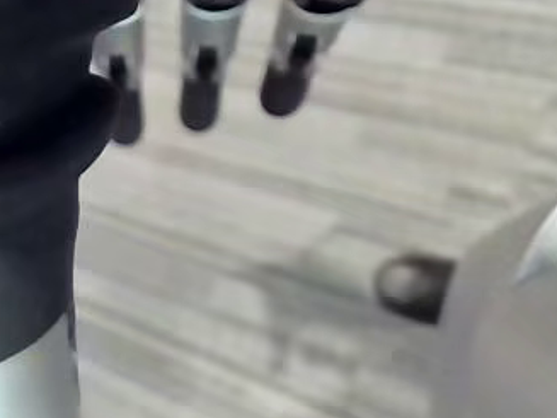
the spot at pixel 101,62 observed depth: 158 mm
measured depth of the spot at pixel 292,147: 612 mm
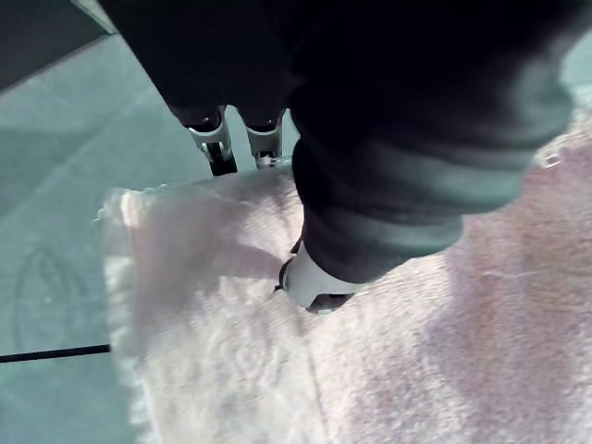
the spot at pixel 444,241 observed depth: 69 mm
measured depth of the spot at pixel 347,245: 72 mm
